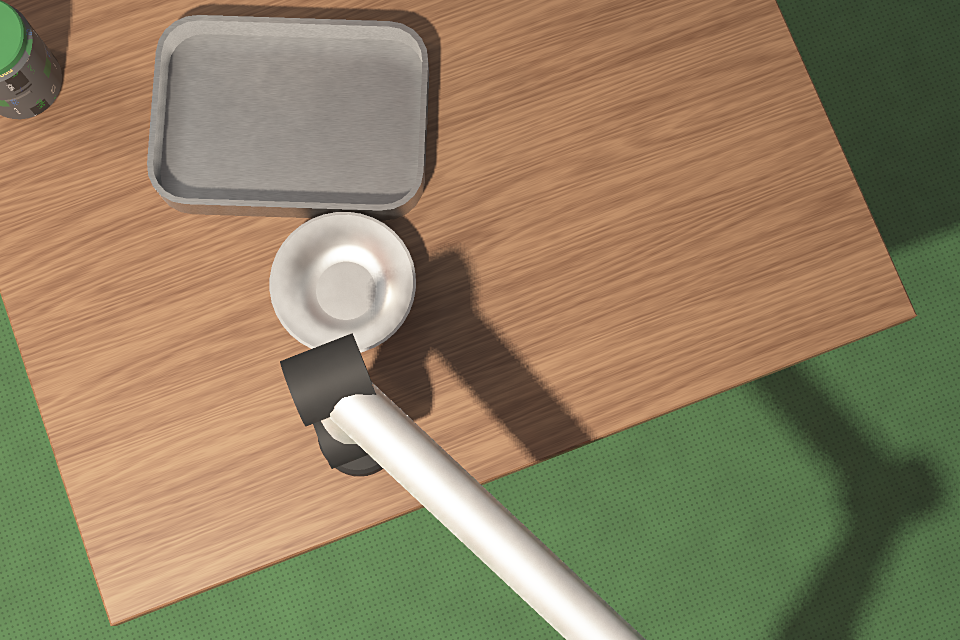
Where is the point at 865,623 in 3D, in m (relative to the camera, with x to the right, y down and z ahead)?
(0.564, 0.444, 2.198)

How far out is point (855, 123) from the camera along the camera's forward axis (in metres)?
2.342

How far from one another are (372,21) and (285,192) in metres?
0.204

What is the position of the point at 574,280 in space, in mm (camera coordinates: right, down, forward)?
(100, -42, 1587)

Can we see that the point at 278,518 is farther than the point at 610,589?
No

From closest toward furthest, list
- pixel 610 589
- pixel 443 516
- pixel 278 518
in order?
pixel 443 516
pixel 278 518
pixel 610 589

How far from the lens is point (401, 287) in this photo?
1.564 metres

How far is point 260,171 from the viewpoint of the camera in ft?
5.268

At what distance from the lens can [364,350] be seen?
1.529 m

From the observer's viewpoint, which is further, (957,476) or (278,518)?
(957,476)

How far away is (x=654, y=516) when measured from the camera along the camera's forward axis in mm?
2227

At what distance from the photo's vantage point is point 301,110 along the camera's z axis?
1619 mm

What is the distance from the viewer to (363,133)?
1.614 m

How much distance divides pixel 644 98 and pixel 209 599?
1.041 meters

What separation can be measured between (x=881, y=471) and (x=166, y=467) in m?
1.154

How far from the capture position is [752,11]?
1644 millimetres

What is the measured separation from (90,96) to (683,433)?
104.3 centimetres

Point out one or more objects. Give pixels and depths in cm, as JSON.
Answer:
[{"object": "bowl", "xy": [342, 281], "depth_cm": 158.2}]
